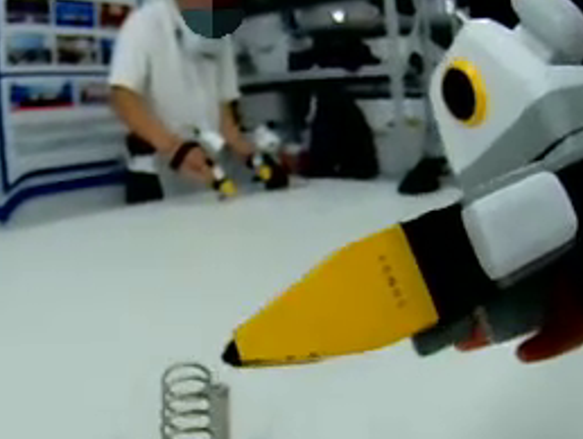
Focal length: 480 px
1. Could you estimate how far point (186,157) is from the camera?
129.1 centimeters
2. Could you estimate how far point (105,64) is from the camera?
246.4 centimeters
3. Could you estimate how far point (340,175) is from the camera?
254.2 centimeters
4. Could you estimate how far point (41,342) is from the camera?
42.2 centimeters
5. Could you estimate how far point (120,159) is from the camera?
264.0 centimeters
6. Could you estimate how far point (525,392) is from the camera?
34.3 centimeters
